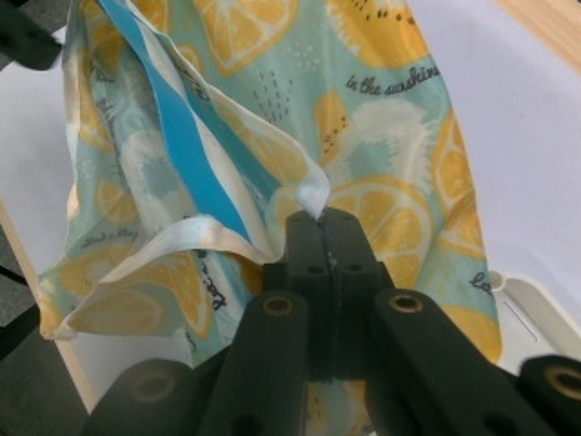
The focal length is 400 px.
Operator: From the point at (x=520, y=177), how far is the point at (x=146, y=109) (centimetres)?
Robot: 31.0 centimetres
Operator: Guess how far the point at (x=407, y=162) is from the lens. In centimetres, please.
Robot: 16.4 centimetres
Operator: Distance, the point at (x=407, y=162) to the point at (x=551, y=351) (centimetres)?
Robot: 23.3 centimetres
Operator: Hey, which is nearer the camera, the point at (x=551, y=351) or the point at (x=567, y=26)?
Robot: the point at (x=551, y=351)
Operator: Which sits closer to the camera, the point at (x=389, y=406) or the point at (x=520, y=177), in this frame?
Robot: the point at (x=389, y=406)
